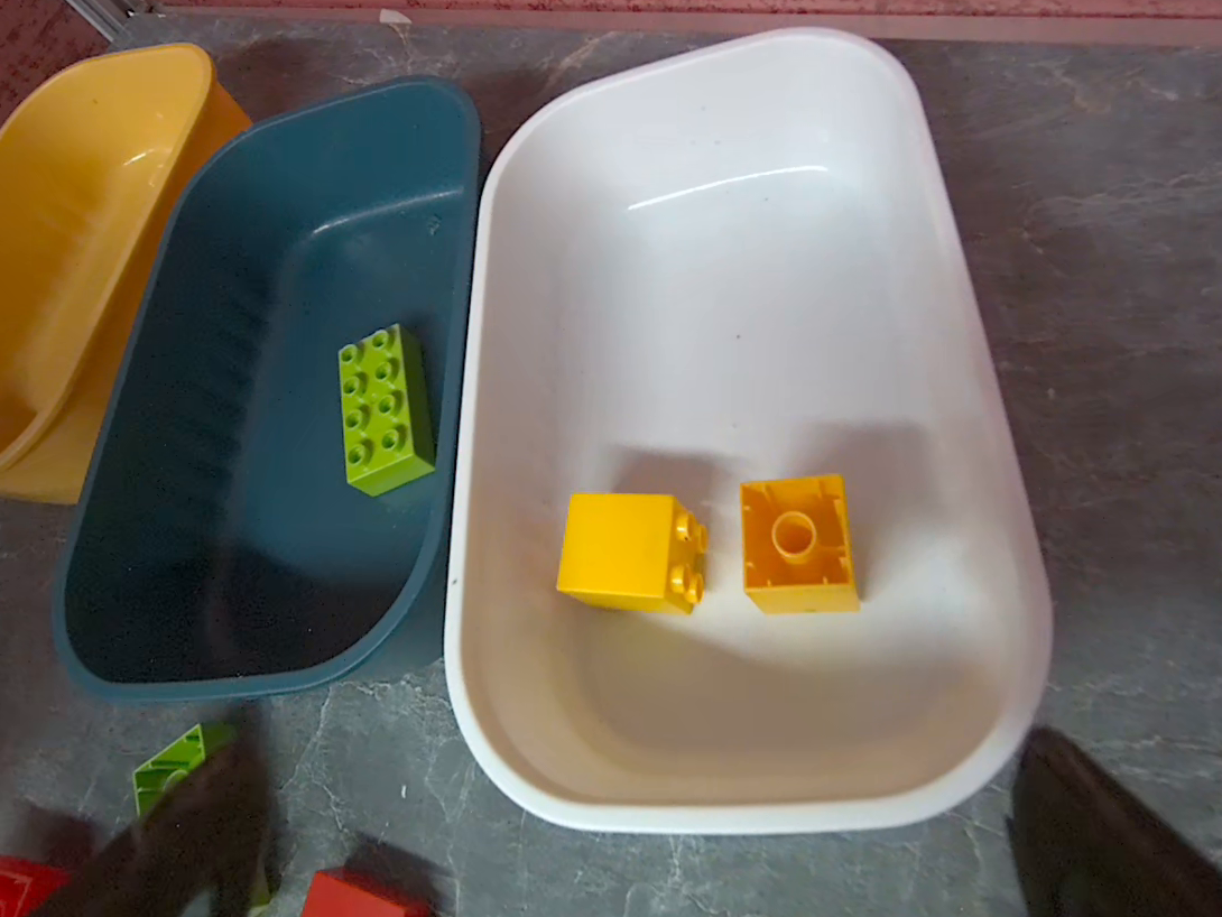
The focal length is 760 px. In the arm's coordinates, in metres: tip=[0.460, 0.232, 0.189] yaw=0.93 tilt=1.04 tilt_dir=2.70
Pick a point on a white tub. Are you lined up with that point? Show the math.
White tub: pixel (727, 326)
Where the gripper would land if lowered straight down: (767, 807)
Offset right in the picture ≈ -0.009 m
Offset up in the picture ≈ 0.163 m
Picture right, in the arm's axes = (cos(yaw), sin(yaw)) = (cos(0.93), sin(0.93)) = (0.598, 0.802)
Picture up, in the arm's axes = (-sin(yaw), cos(yaw)) = (-0.802, 0.598)
Move = offset right × picture right + offset up × picture up = -0.009 × (0.598, 0.802) + 0.163 × (-0.802, 0.598) = (-0.136, 0.090) m
New position = tip + move = (0.460, 0.232) + (-0.136, 0.090) = (0.324, 0.322) m
Distance to move = √((-0.136)² + 0.090²) = 0.163 m
Lined up (within 0.02 m)? 0.163 ≥ 0.02, so no
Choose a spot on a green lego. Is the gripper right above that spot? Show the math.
Green lego: pixel (383, 363)
Where the gripper would land if lowered straight down: (767, 807)
Offset right in the picture ≈ -0.156 m
Offset up in the picture ≈ 0.163 m
Picture right, in the arm's axes = (cos(yaw), sin(yaw)) = (cos(0.93), sin(0.93)) = (0.598, 0.802)
Picture up, in the arm's axes = (-sin(yaw), cos(yaw)) = (-0.802, 0.598)
Move = offset right × picture right + offset up × picture up = -0.156 × (0.598, 0.802) + 0.163 × (-0.802, 0.598) = (-0.224, -0.028) m
New position = tip + move = (0.460, 0.232) + (-0.224, -0.028) = (0.236, 0.204) m
Distance to move = √((-0.224)² + (-0.028)²) = 0.226 m
Lined up (within 0.02 m)? 0.226 ≥ 0.02, so no
